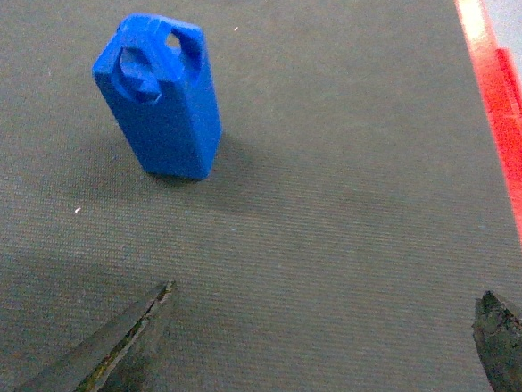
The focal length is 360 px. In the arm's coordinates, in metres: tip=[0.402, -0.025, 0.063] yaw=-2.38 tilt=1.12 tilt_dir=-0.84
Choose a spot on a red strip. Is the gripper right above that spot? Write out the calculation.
Red strip: pixel (509, 115)
Going straight down, the gripper lands at: (294, 357)
Offset right in the picture ~ 0.179 m
Offset up in the picture ~ 0.195 m
Picture right, in the arm's axes = (cos(yaw), sin(yaw)) = (cos(-2.38), sin(-2.38)) = (-0.724, -0.690)
Picture up, in the arm's axes = (-sin(yaw), cos(yaw)) = (0.690, -0.724)
Move = offset right * picture right + offset up * picture up = 0.179 * (-0.724, -0.690) + 0.195 * (0.690, -0.724) = (0.005, -0.265) m
New position = tip + move = (0.402, -0.025) + (0.005, -0.265) = (0.407, -0.290) m
Distance to move = sqrt(0.005**2 + (-0.265)**2) = 0.265 m
Lined up (within 0.02 m)? 0.265 >= 0.02, so no
